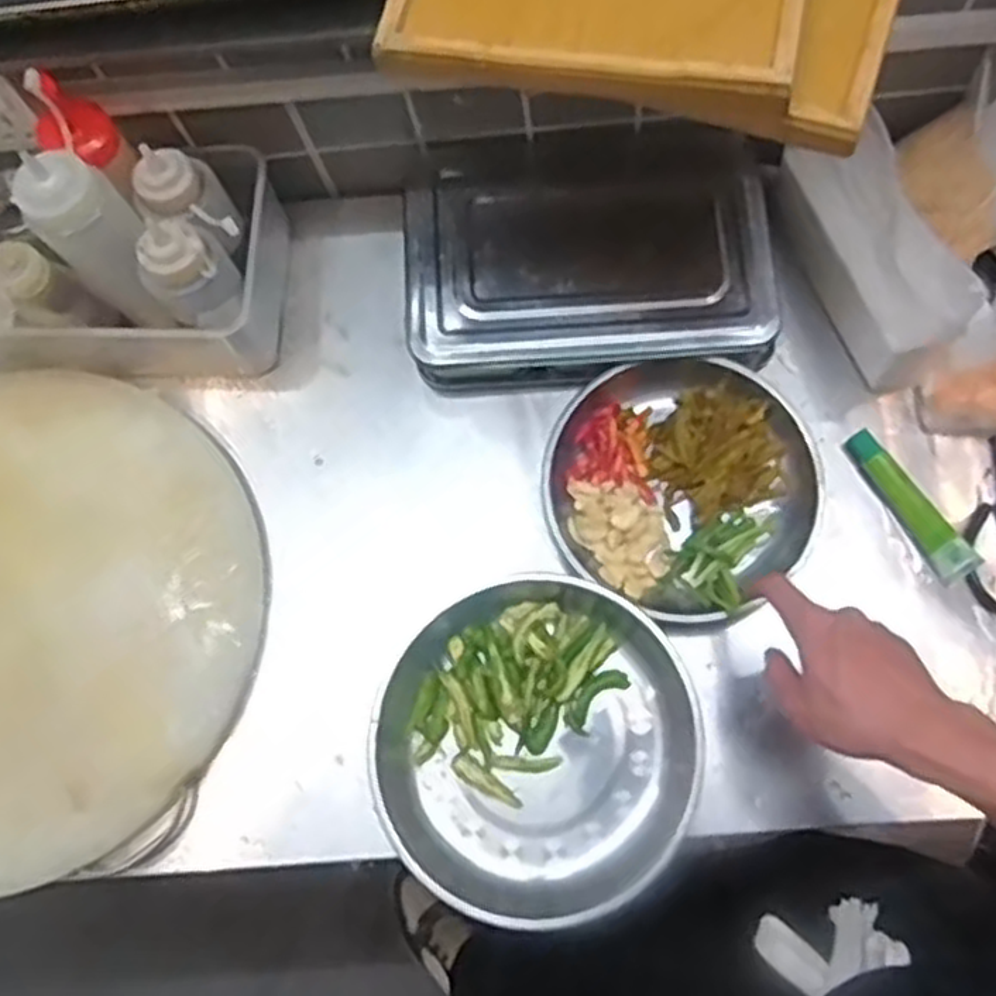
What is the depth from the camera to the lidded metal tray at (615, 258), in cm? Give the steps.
Edges: (404, 260), (775, 260)
Real size across the view ≈ 33.9 cm
Size in pixels = 775 − 404 = 371 px
Focal length ≈ 930 px
Depth = focal length × real size / size in pixels = 930 × 33.9 / 371 = 85.0 cm
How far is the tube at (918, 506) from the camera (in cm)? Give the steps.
Edges: (847, 438), (968, 576)
Real size across the view ≈ 15.8 cm
Size in pixels = √((968 − 847)² + (576 − 438)²) = 184 px
Depth = focal length × real size / size in pixels = 930 × 15.8 / 184 = 79.9 cm
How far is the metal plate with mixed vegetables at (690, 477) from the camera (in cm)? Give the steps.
Edges: (542, 488), (822, 488)
Real size across the view ≈ 24.1 cm
Size in pixels = 822 − 542 = 280 px
Depth = focal length × real size / size in pixels = 930 × 24.1 / 280 = 80.0 cm
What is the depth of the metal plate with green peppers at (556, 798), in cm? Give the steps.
Edges: (537, 577), (537, 934)
Real size across the view ≈ 28.1 cm
Size in pixels = 934 − 577 = 357 px
Depth = focal length × real size / size in pixels = 930 × 28.1 / 357 = 73.2 cm
